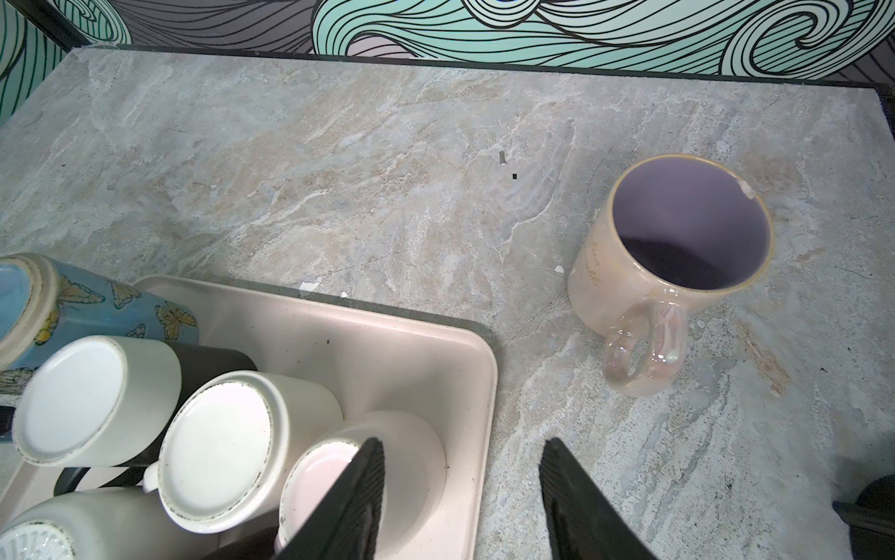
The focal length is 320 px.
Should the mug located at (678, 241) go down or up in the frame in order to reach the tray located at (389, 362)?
down
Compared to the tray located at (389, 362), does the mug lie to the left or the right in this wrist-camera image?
right
